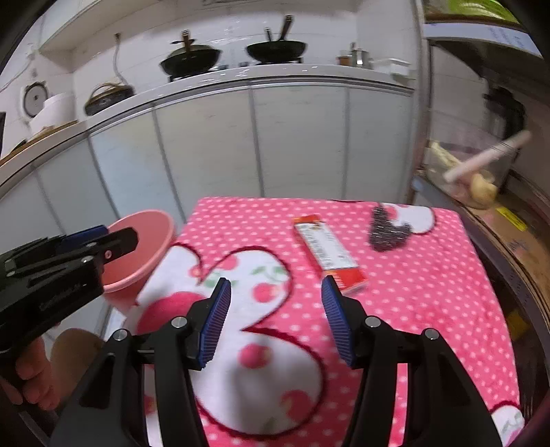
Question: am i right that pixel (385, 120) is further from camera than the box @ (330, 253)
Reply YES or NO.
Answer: YES.

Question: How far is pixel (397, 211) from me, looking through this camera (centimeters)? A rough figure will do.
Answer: Estimated at 33 cm.

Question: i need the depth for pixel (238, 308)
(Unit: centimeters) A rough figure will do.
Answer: 22 cm, roughly.

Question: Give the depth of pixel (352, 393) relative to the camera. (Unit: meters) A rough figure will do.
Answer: Roughly 0.14 m.

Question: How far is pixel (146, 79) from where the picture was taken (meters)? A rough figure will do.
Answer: That's 0.93 m.

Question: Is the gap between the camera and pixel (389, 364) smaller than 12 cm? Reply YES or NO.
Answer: YES.

